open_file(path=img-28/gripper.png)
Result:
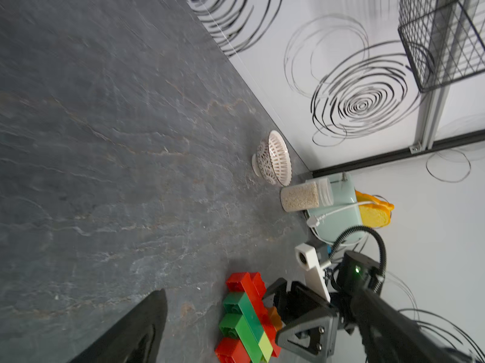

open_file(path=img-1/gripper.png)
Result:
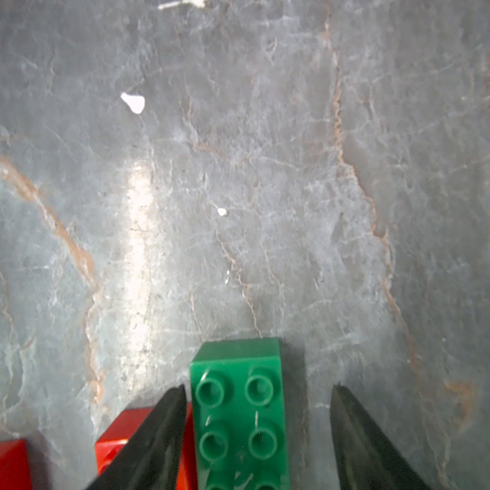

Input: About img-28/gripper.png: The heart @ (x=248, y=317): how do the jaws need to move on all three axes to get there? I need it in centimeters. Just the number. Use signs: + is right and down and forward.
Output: -1.6, +19.5, +11.1
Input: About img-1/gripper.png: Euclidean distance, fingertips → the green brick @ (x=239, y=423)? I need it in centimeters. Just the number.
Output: 1.0
